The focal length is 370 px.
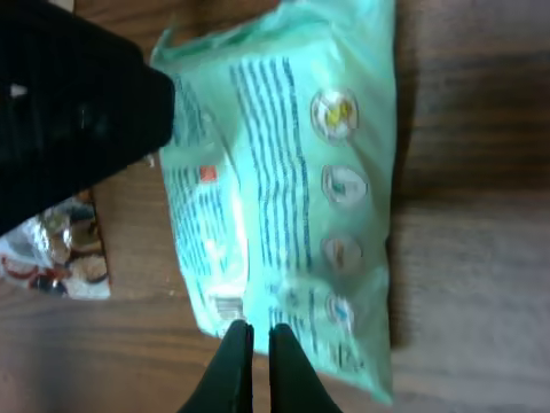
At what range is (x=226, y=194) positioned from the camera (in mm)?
116

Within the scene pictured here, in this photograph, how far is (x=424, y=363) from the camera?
0.131 m

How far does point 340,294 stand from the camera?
106 millimetres

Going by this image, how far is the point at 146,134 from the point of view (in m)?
0.089

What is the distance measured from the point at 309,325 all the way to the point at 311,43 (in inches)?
3.19

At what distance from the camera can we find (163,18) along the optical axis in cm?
13.7

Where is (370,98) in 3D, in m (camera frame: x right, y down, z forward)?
(0.023, -0.026, 0.088)

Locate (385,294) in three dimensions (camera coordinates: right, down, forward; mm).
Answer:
(34, 27, 115)

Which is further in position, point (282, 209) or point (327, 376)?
point (327, 376)

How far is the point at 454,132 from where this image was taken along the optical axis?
104 millimetres

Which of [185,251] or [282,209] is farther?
[185,251]

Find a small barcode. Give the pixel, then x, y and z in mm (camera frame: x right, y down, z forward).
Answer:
[228, 306], at (-17, 37, 136)

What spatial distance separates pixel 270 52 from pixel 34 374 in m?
0.353

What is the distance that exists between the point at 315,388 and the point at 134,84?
0.072 m

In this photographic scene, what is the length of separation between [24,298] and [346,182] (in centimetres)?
28.2

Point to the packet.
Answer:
(297, 172)

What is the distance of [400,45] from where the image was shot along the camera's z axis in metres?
0.103

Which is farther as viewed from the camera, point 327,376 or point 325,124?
point 327,376

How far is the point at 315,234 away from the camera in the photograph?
0.345 feet
